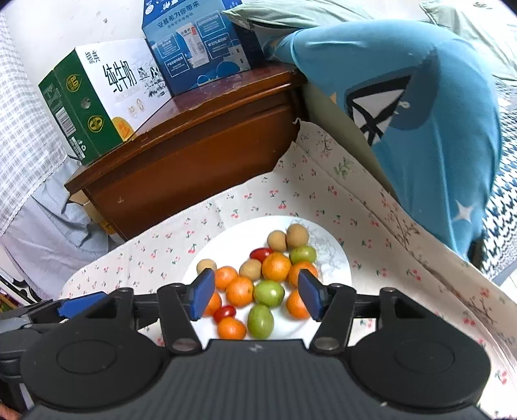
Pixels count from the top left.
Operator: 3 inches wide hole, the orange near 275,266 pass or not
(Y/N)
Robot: Y
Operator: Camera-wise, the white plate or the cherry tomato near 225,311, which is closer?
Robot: the cherry tomato
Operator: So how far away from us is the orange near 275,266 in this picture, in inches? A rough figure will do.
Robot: 10 inches
